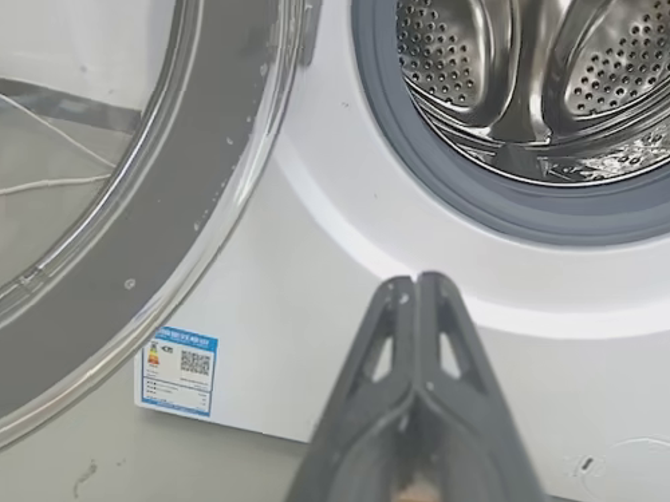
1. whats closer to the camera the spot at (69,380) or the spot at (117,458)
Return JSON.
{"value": "spot at (69,380)"}
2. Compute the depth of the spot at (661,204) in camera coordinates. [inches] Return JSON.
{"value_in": 18.9}
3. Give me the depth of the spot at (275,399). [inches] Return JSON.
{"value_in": 25.2}
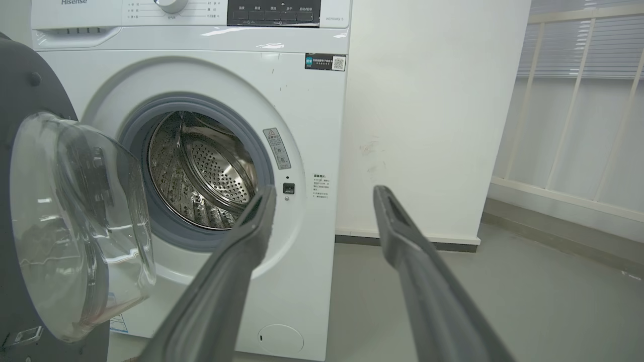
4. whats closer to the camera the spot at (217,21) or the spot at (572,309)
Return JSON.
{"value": "spot at (217,21)"}
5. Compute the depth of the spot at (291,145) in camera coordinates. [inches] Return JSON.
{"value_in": 18.2}
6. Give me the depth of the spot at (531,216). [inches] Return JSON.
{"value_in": 55.4}
